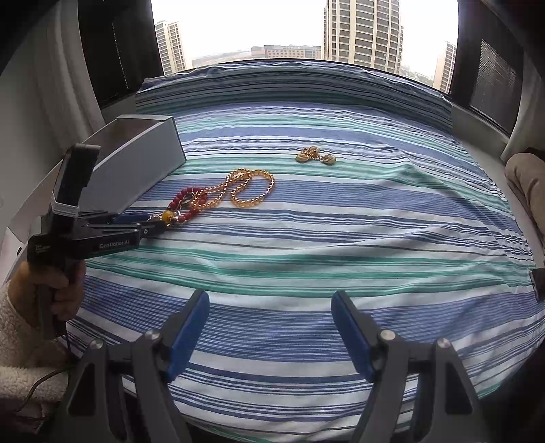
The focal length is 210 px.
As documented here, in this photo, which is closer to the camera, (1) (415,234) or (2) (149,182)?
(1) (415,234)

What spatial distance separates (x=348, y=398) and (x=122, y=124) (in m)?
0.70

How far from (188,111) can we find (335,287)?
69.9 cm

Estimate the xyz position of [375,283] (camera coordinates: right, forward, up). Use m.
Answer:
(0.118, 0.210, -0.054)

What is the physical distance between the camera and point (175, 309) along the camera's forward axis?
20.3cm

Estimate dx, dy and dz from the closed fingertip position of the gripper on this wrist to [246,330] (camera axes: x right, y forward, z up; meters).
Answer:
(-0.024, 0.060, -0.057)

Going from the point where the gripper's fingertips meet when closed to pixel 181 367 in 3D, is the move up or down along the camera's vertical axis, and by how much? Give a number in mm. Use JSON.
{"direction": "down", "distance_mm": 19}

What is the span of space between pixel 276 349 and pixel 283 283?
0.07 m

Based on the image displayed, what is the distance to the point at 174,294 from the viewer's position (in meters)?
0.21

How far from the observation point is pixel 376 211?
27.3cm

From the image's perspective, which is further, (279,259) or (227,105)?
(227,105)

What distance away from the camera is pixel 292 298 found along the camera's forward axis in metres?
0.21

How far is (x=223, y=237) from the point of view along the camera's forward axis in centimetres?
25.9

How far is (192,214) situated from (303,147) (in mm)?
247

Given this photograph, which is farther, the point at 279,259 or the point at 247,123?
the point at 247,123

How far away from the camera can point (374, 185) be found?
0.995 ft

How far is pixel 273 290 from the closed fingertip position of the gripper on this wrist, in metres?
0.09

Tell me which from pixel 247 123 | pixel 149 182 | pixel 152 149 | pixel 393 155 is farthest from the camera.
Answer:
pixel 247 123

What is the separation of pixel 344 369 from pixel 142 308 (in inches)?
8.97

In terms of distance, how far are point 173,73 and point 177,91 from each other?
5.35 inches

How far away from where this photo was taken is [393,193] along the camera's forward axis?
0.971 ft

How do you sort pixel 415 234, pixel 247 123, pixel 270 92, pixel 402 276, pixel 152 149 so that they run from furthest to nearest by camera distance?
1. pixel 270 92
2. pixel 247 123
3. pixel 152 149
4. pixel 415 234
5. pixel 402 276

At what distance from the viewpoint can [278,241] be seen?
0.823ft

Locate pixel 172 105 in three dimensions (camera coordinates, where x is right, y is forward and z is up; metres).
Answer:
(-0.354, 0.597, 0.471)

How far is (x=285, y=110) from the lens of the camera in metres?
0.51

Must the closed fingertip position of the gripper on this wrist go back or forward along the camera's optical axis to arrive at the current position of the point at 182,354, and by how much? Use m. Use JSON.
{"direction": "back", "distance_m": 0.057}

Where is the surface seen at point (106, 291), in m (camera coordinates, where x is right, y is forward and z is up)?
(-0.222, 0.214, -0.076)
